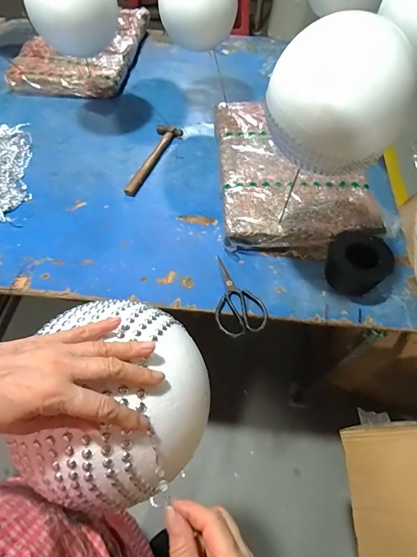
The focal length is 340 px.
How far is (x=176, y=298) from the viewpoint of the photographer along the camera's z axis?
69.0cm

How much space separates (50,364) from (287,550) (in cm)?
120.2

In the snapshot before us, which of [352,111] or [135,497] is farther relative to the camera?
[352,111]

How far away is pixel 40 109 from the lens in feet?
3.511

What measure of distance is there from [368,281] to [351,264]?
1.82 inches

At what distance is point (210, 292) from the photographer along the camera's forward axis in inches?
27.56

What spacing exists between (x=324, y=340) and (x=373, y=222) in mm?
692

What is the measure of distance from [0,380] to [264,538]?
1220 millimetres

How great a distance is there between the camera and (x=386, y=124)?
439 mm

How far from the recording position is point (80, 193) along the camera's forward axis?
86.8cm

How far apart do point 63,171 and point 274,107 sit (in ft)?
2.142

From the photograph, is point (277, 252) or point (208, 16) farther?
point (208, 16)

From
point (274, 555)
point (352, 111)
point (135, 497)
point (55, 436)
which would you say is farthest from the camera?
point (274, 555)

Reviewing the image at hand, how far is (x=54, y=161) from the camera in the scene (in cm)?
94.6

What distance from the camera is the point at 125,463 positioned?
0.889 feet

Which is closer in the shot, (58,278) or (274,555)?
(58,278)

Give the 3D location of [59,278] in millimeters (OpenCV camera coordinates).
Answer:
(-311, 0, 720)

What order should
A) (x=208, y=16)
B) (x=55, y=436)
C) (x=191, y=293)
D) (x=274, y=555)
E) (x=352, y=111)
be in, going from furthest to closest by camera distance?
(x=274, y=555)
(x=208, y=16)
(x=191, y=293)
(x=352, y=111)
(x=55, y=436)

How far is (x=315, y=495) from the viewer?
1104 mm

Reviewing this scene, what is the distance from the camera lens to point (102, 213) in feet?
2.722

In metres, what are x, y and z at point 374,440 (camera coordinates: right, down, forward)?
(0.319, 0.313, 0.650)

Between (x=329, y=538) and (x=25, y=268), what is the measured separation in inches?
45.38

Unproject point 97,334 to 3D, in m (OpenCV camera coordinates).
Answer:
(-0.092, 0.047, 0.285)
